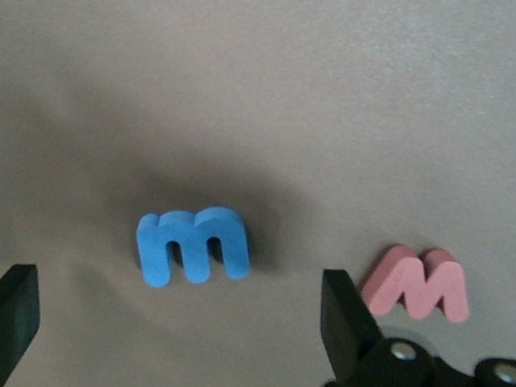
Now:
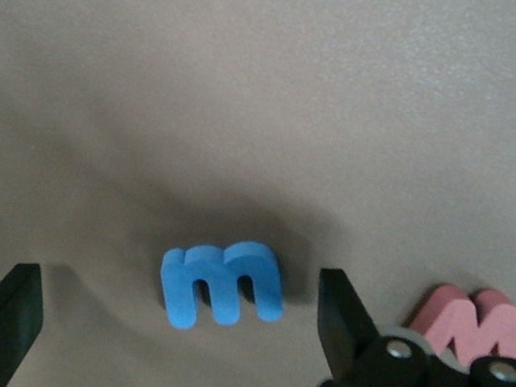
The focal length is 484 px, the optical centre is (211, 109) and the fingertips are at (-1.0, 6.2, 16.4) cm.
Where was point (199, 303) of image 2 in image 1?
[172, 264]
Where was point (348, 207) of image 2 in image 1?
[309, 174]
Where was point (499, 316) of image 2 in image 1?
[444, 272]
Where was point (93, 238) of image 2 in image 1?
[73, 204]
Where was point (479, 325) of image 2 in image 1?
[426, 280]
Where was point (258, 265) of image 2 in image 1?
[226, 228]
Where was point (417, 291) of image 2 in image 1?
[372, 251]
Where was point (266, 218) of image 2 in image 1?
[233, 183]
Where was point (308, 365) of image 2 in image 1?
[274, 320]
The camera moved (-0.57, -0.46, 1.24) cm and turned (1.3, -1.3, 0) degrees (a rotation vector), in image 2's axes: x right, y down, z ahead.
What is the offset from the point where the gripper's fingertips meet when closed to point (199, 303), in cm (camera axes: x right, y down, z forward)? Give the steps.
In image 1: (172, 264)
Lens distortion: small
Without the rotation = (172, 264) rotated by (-1.3, 1.3, 0) degrees = (183, 276)
Disparity in y = 276 - 303 = -27 px
Pixels from centre = 276 - 109 = 167 px
Depth = (focal length · move down - pixels from centre · move ahead) / disparity = (484 · (-0.46) - 167 · 1.24) / (-27) = (-222.64 - 207.08) / (-27) = -429.72 / (-27) = 15.9 cm
Right of the camera = (x - centre x) · depth / focal length = (199 - 211) · 15.9 / 484 = -0.4 cm
Down from the camera = (y - centre y) · depth / focal length = (303 - 109) · 15.9 / 484 = 6.4 cm
From the fingertips = (right, down, depth) - fingertips = (-0.4, 6.4, 15.9) - (-1.0, 6.2, 16.4) = (0.6, 0.2, -0.5) cm
If I closed now, would that point be between the fingertips? yes
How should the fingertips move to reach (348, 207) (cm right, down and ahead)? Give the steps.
In image 1: (309, 174)
Lens distortion: small
Without the rotation = (309, 174) rotated by (-1.3, 1.3, 0) degrees = (321, 186)
Disparity in x = 321 - 348 = -27 px
Pixels from centre = 321 - 211 = 110 px
Depth = (focal length · move right - pixels from centre · move ahead) / disparity = (484 · (-0.57) - 110 · 1.24) / (-27) = (-275.88 - 136.4) / (-27) = -412.28 / (-27) = 15.3 cm
Right of the camera = (x - centre x) · depth / focal length = (348 - 211) · 15.3 / 484 = 4.3 cm
Down from the camera = (y - centre y) · depth / focal length = (207 - 109) · 15.3 / 484 = 3.1 cm
From the fingertips = (right, down, depth) - fingertips = (4.3, 3.1, 15.3) - (-1.0, 6.2, 16.4) = (5.3, -3.1, -1.1) cm
If I closed now, would that point be between the fingertips? no
